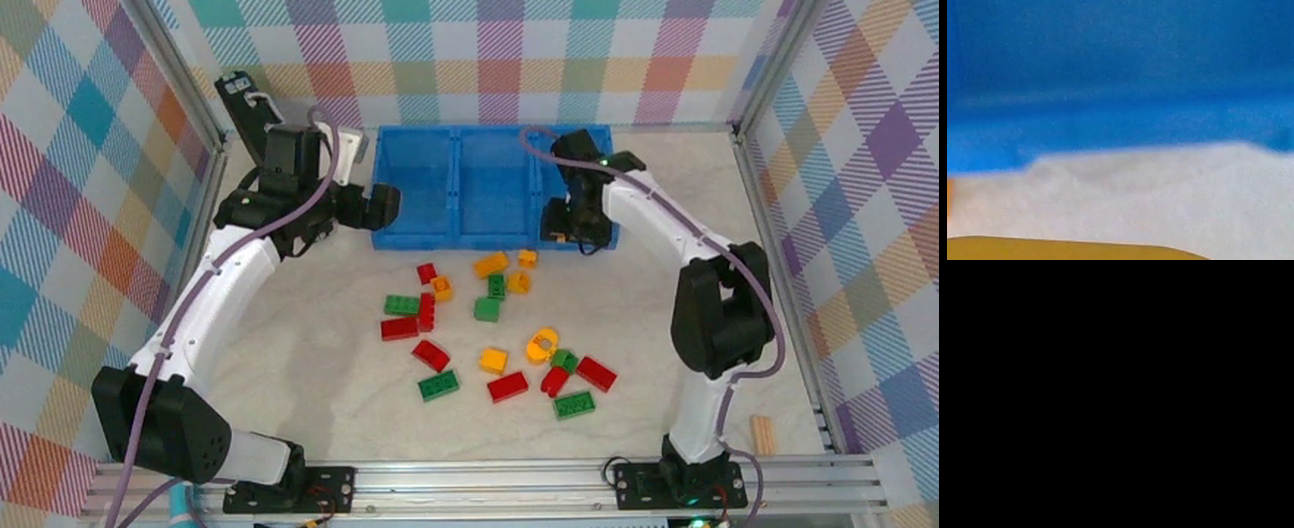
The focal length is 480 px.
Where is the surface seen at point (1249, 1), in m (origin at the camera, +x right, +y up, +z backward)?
(0.044, 0.045, -0.181)

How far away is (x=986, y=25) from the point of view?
17.6 cm

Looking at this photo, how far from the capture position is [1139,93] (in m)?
0.18

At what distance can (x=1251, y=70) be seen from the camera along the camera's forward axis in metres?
0.18

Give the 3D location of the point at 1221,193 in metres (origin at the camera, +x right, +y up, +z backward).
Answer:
(0.038, -0.025, -0.193)

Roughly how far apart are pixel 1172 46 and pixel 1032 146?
2.92 inches

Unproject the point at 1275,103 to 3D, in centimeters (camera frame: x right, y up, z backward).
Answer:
(4.0, 0.7, -13.4)

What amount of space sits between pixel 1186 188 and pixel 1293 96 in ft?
0.21

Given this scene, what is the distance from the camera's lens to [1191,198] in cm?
19.3

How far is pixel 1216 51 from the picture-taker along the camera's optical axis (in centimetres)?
18.3

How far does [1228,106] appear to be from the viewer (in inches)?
5.26

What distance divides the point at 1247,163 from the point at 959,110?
109mm

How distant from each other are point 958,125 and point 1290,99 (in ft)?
0.30

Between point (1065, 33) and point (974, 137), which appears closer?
point (974, 137)

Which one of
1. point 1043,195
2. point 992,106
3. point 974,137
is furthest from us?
point 1043,195

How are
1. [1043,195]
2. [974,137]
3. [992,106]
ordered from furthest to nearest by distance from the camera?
1. [1043,195]
2. [992,106]
3. [974,137]

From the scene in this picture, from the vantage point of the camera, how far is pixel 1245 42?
7.19 inches

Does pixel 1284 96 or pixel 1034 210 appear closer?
pixel 1284 96

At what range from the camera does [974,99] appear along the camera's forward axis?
0.580 ft

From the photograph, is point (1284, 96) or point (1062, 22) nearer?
point (1284, 96)

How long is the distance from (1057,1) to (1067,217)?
8.3 cm

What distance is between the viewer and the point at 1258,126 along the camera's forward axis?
0.13 meters

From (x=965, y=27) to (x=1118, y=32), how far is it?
0.186 feet
